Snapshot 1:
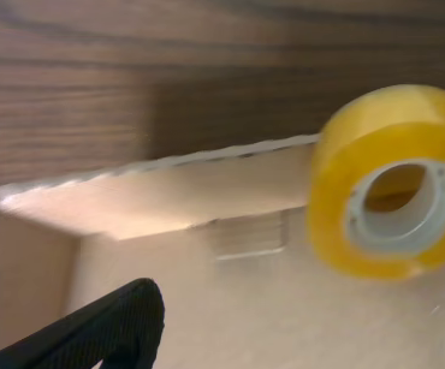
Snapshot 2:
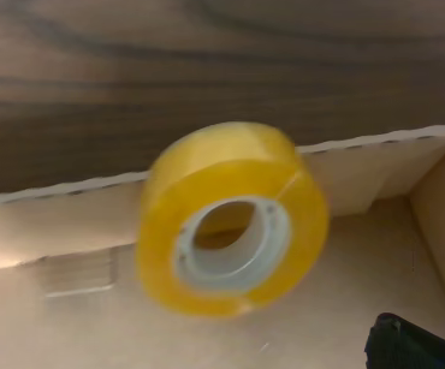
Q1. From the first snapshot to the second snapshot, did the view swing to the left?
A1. No.

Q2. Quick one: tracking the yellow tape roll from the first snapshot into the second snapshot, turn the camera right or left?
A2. Left.

